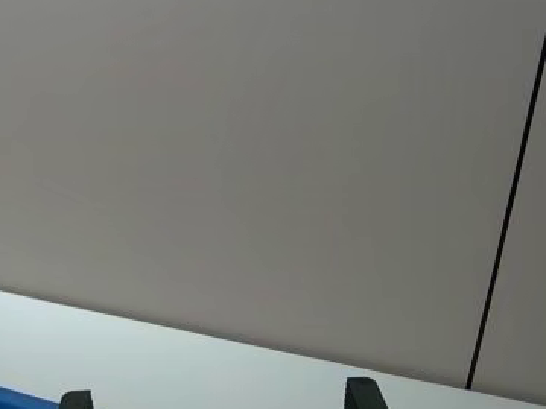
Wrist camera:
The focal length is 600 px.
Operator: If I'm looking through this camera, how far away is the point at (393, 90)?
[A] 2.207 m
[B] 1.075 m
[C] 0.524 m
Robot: [C]
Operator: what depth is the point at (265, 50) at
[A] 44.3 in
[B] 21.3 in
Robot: [B]
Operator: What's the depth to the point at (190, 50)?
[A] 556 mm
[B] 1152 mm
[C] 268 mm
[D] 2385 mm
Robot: [A]
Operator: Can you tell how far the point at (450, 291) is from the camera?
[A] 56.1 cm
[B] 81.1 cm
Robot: [A]
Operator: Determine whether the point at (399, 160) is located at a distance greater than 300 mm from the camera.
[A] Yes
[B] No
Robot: [A]
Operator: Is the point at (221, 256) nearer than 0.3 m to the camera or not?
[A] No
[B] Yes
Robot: [A]
